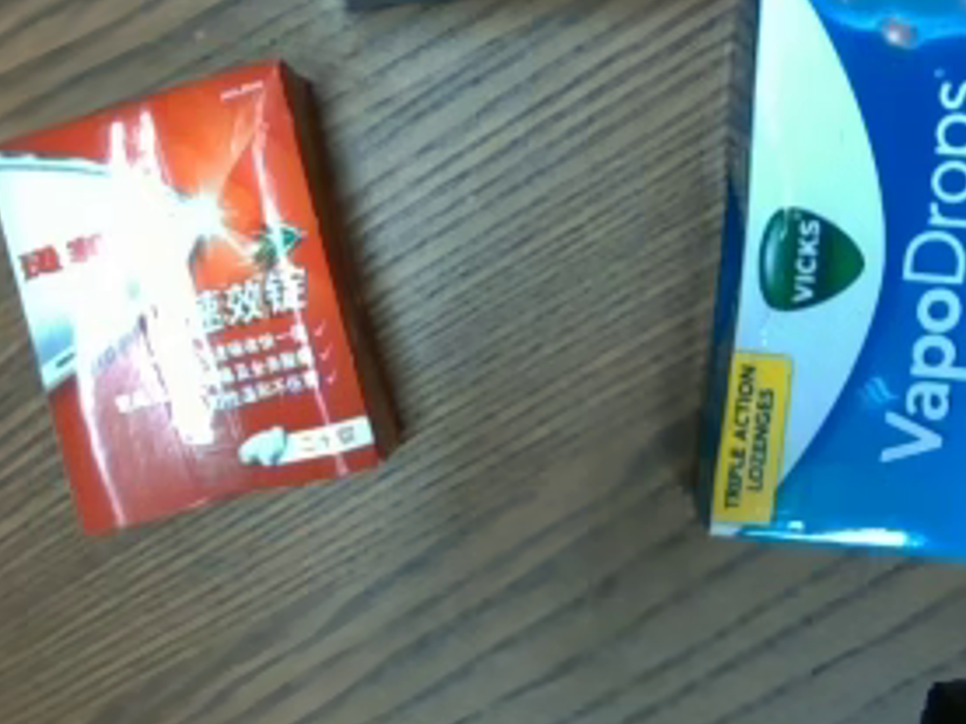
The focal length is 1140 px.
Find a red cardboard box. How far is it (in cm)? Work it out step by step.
Position in the image: (204, 368)
Edge pixels: (140, 102), (240, 492)
Apparent span = √((240 − 140)² + (492 − 102)²) = 403 px
Actual span ≈ 8.5 cm
Distance from the camera = focal length × actual span / apparent span = 1140 × 8.5 / 403 = 24.0 cm
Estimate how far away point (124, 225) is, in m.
0.239
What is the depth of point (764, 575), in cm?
25.3
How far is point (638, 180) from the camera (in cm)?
25.0
